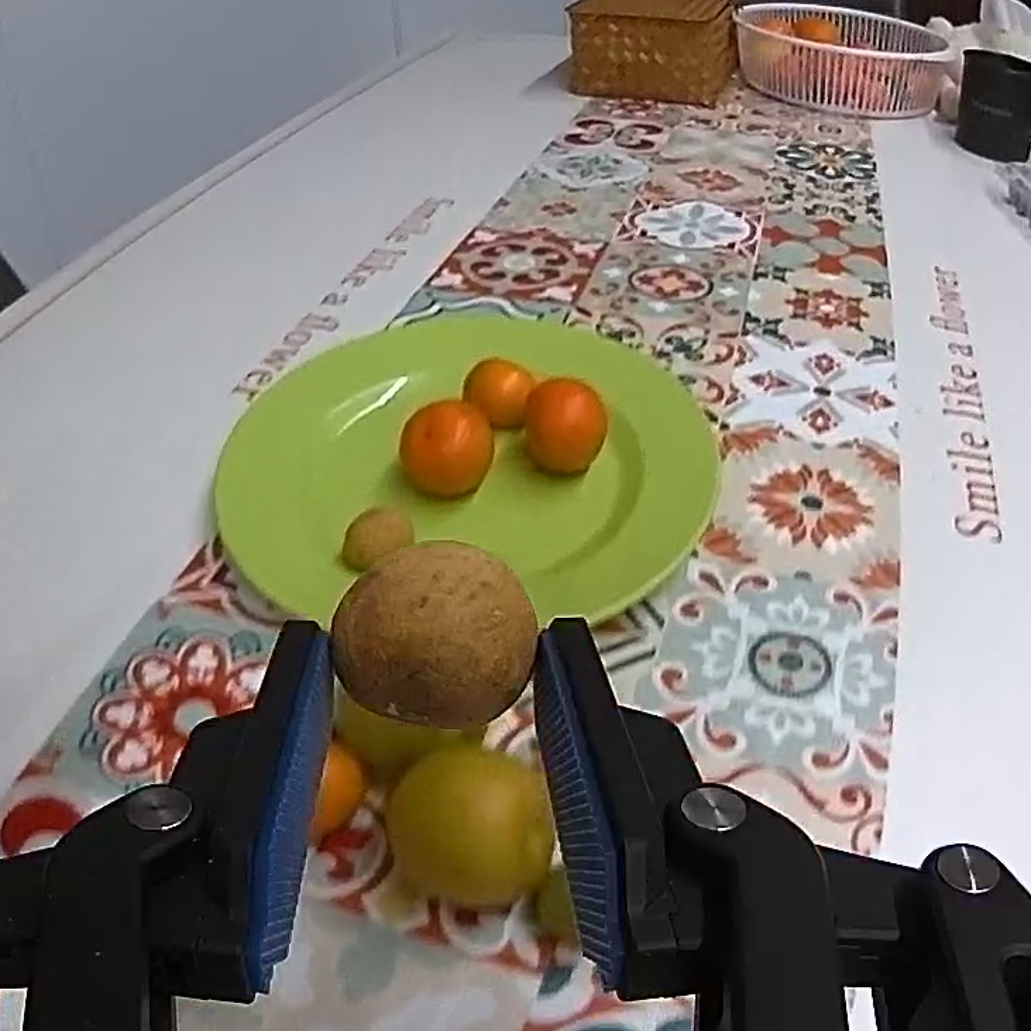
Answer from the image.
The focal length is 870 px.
**Making a collage where they overlap and the real depth order is kept, which of the round brown fruit located at (436, 633) or the yellow-green fruit located at (471, 824) goes behind?**
the yellow-green fruit

**Would the plate located at (309, 471) sit on the left once the photo is rotated through 180 degrees?**
no

